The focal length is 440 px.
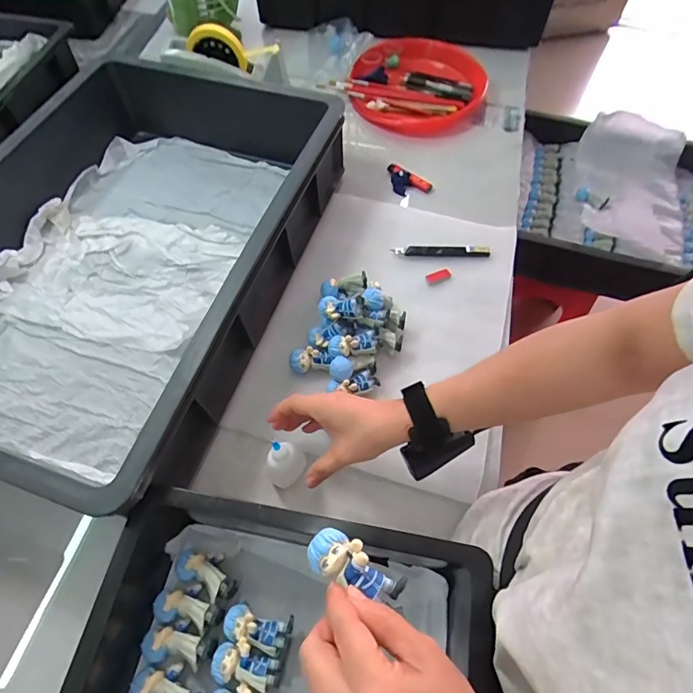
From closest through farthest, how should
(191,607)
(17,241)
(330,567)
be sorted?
(330,567)
(191,607)
(17,241)

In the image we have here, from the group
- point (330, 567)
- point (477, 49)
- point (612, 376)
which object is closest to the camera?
point (330, 567)

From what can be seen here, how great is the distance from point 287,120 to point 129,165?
28.0 cm

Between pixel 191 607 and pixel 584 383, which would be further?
pixel 191 607

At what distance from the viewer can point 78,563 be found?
17.51 inches

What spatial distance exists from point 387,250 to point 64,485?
1.554 feet

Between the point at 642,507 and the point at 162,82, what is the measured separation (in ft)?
2.596

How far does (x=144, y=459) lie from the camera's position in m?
0.376

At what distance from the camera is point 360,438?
1.279ft

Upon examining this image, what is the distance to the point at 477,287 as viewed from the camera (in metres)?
0.601

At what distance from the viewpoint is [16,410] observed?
1.669ft

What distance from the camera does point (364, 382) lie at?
50.9 cm

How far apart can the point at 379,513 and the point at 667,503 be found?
30.0cm

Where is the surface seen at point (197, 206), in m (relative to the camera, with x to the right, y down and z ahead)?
(-0.230, -0.216, 0.674)

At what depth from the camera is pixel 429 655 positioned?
229 millimetres

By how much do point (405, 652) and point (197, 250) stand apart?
1.825ft

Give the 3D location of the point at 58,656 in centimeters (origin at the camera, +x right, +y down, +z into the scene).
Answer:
(-27.1, 29.3, 41.1)

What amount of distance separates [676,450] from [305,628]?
0.358 meters

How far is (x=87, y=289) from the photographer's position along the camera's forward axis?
595mm

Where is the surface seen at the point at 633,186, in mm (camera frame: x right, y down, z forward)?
(586, -326, 889)

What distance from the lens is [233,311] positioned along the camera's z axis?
0.464 meters

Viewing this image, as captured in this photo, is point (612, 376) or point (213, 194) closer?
point (612, 376)

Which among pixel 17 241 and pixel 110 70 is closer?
pixel 17 241
